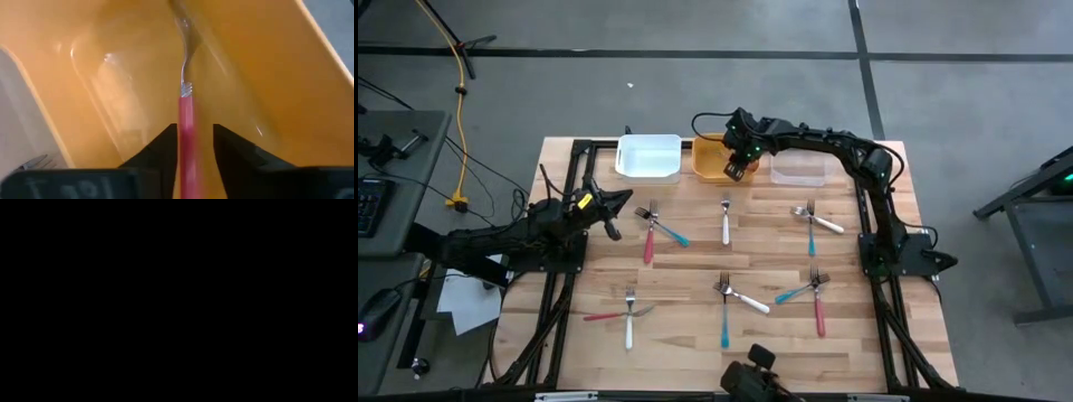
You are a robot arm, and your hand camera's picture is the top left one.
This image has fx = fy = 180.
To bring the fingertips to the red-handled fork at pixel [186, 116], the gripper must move 0.01 m left, 0.00 m up and 0.02 m forward.
